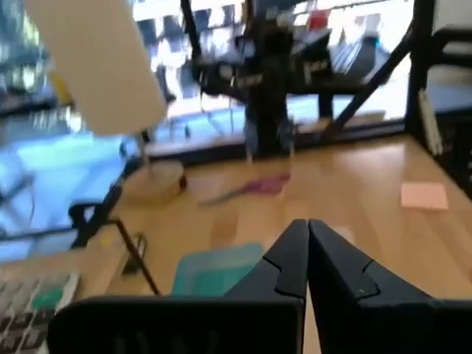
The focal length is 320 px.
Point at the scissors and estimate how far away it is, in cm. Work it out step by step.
Location: (268, 186)
Edge pixels: (204, 201), (286, 182)
Size in the image = √((286 − 204)² + (201 − 182)²) = 84 px
Actual size ≈ 18.1 cm
Distance = focal length × actual size ÷ size in the image = 320 × 18.1 ÷ 84 = 69.0 cm
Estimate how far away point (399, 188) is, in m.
0.617
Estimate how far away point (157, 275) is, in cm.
51.8
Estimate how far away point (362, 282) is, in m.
0.063
